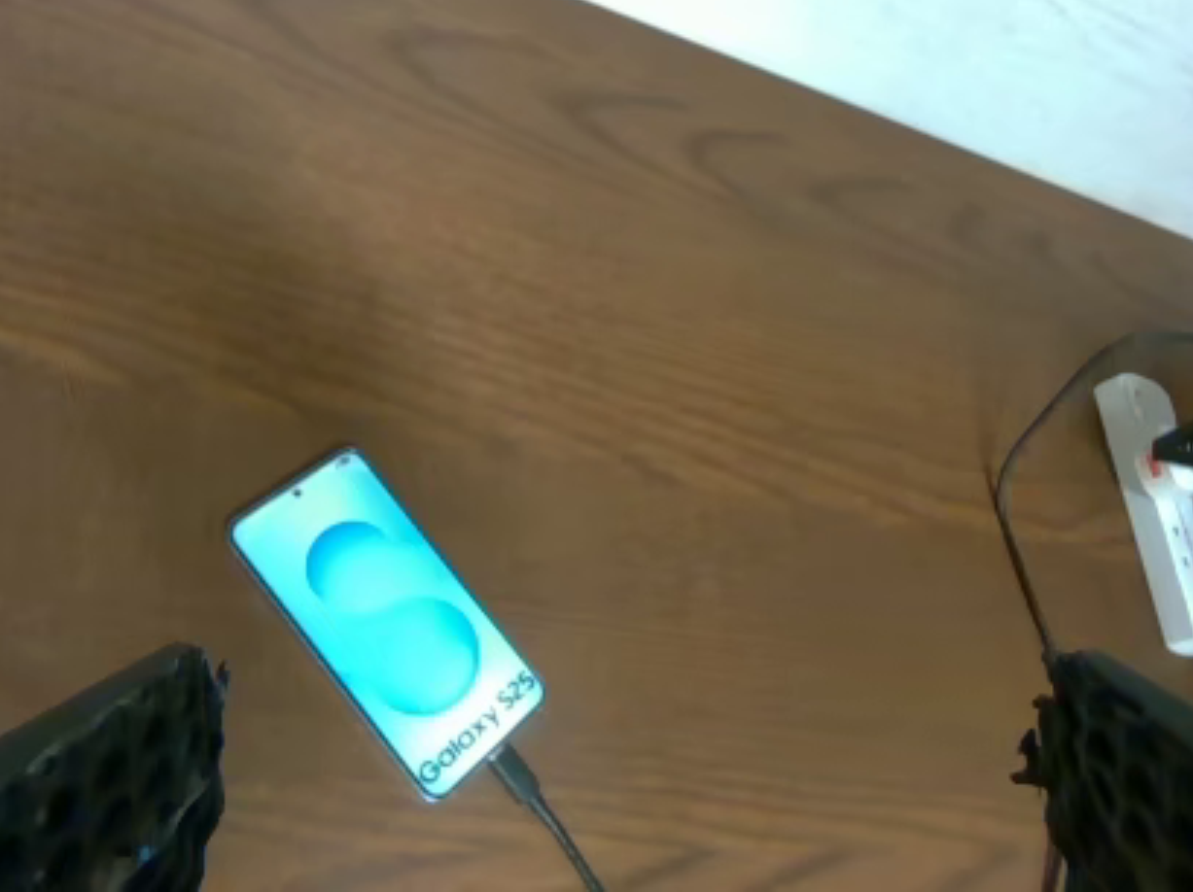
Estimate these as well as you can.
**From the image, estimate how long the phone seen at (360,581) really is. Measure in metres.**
0.144 m

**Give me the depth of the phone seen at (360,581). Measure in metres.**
0.409 m

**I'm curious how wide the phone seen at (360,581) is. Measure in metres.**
0.064 m

